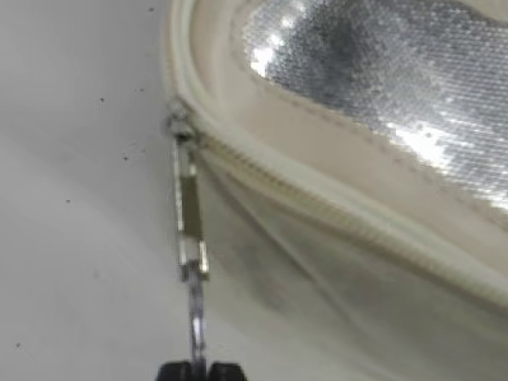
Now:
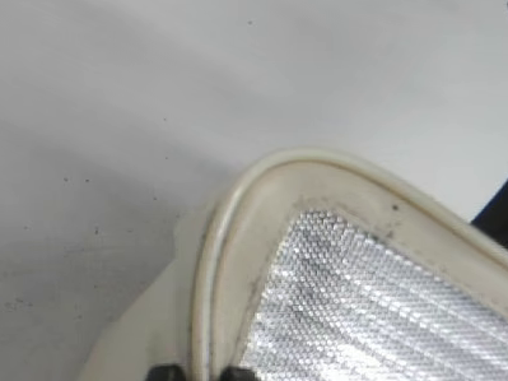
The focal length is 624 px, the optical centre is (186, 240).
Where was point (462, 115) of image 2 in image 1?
out of view
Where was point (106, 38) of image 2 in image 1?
out of view
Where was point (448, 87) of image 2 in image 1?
out of view
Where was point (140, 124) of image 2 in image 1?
out of view
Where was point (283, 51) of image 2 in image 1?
out of view
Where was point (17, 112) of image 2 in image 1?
out of view
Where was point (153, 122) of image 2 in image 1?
out of view
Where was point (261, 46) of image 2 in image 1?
out of view
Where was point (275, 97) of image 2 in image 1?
out of view
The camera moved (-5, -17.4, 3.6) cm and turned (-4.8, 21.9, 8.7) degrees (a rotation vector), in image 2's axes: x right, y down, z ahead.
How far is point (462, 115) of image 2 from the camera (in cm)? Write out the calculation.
In image 1: out of view, so can't triangulate
Estimated depth ~ 36.7 cm
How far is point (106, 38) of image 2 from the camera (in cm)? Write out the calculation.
In image 1: out of view, so can't triangulate
Estimated depth ~ 31.9 cm
